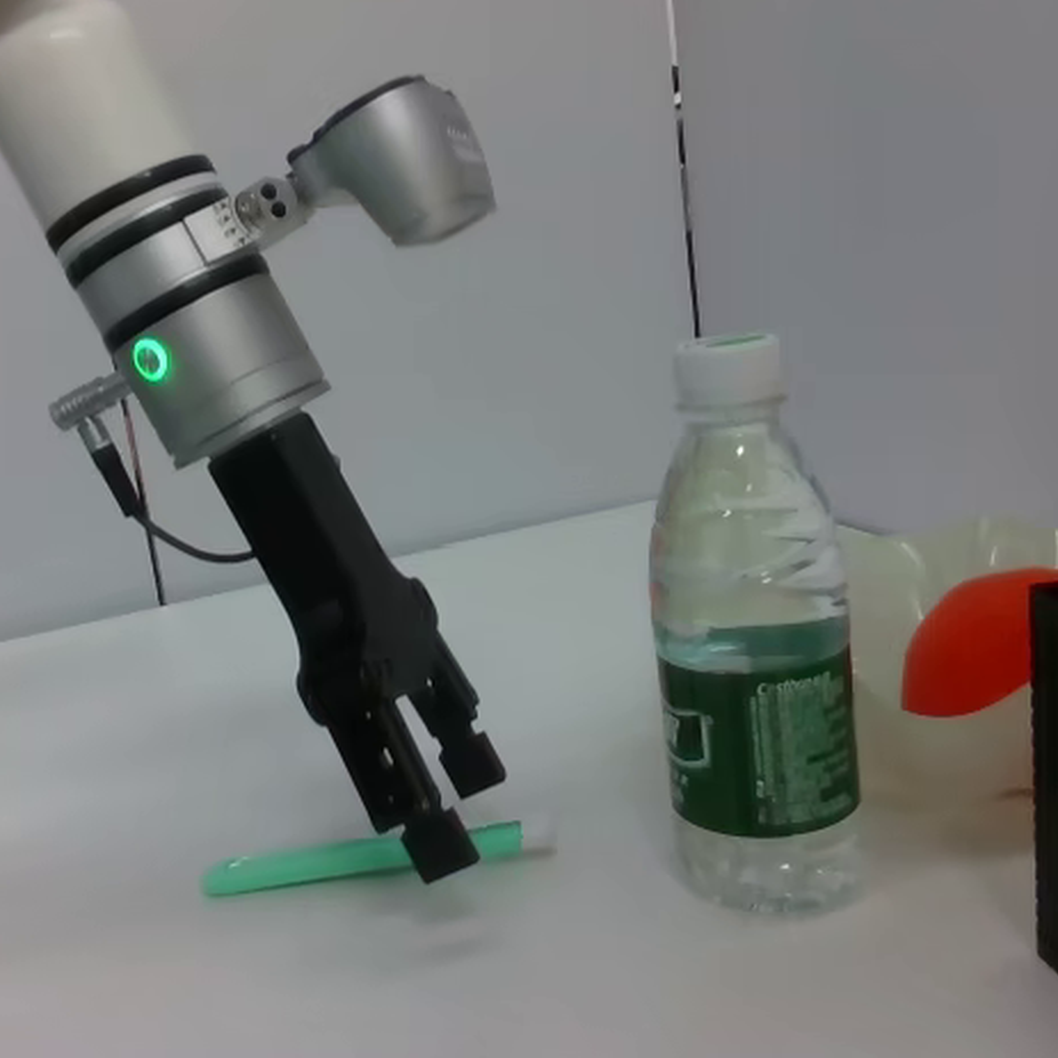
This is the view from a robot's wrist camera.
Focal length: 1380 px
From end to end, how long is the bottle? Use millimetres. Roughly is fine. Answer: 177
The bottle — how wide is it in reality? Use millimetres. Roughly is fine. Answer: 58
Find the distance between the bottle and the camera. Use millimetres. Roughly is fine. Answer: 410
